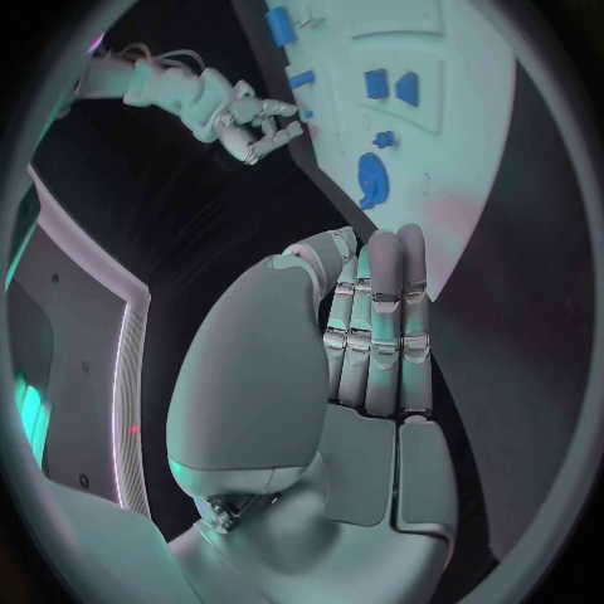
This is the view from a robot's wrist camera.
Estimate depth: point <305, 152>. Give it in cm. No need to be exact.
The camera is 46 cm from point <305, 152>.
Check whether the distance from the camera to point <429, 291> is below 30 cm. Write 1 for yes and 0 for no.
1
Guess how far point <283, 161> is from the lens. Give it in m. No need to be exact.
Estimated at 1.09 m.
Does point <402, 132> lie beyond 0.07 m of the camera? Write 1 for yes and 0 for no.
1
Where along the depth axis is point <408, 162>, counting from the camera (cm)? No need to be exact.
It's roughly 14 cm from the lens.
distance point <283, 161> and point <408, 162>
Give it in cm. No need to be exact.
Roughly 122 cm.
